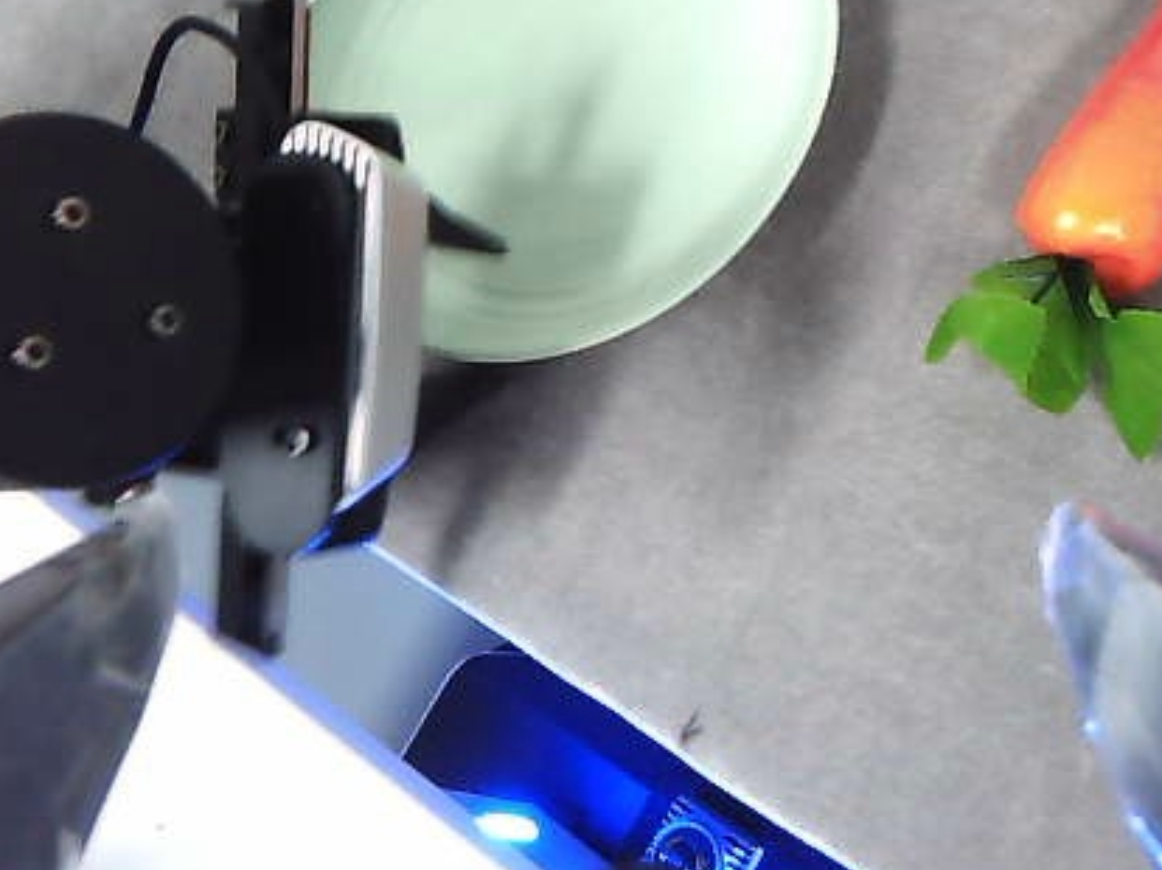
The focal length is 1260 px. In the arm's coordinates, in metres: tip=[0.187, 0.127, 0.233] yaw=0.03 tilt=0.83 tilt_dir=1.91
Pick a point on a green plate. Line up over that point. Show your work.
Green plate: pixel (585, 7)
Where the gripper would land: (892, 724)
Gap right in the image: about -0.086 m
Gap up in the image: about 0.238 m
Image right, in the arm's axes = (cos(yaw), sin(yaw)) = (cos(0.03), sin(0.03)) = (1.000, 0.030)
Image up, in the arm's axes = (-sin(yaw), cos(yaw)) = (-0.030, 1.000)
Move = gap right * image right + gap up * image up = -0.086 * (1.000, 0.030) + 0.238 * (-0.030, 1.000) = (-0.093, 0.235) m
Goal = tip + move = (0.187, 0.127) + (-0.093, 0.235) = (0.094, 0.362) m
Length of the move = sqrt((-0.093)^2 + 0.235^2) = 0.253 m
Already lined up (within 0.02 m)? 0.253 >= 0.02, so no
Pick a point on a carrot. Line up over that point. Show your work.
Carrot: pixel (1110, 200)
Where the gripper would land: (892, 724)
Gap right in the image: about 0.069 m
Gap up in the image: about 0.120 m
Image right, in the arm's axes = (cos(yaw), sin(yaw)) = (cos(0.03), sin(0.03)) = (1.000, 0.030)
Image up, in the arm's axes = (-sin(yaw), cos(yaw)) = (-0.030, 1.000)
Move = gap right * image right + gap up * image up = 0.069 * (1.000, 0.030) + 0.120 * (-0.030, 1.000) = (0.065, 0.122) m
Goal = tip + move = (0.187, 0.127) + (0.065, 0.122) = (0.252, 0.249) m
Length of the move = sqrt(0.065^2 + 0.122^2) = 0.138 m
Already lined up (within 0.02 m)? 0.138 >= 0.02, so no
